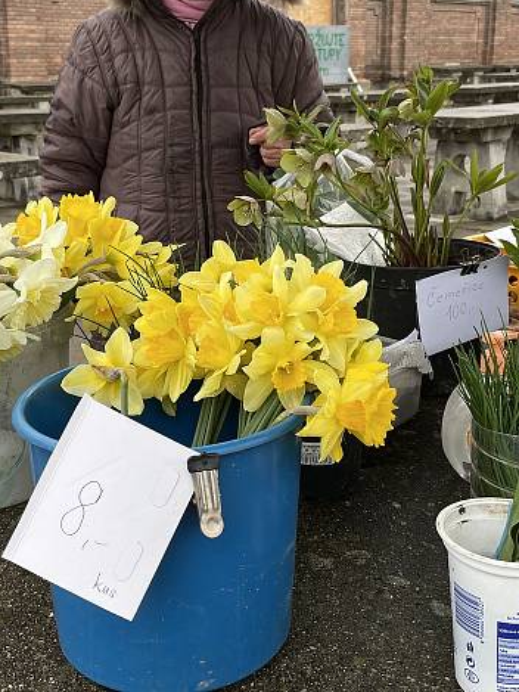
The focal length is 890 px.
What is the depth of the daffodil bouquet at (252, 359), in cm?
78.9
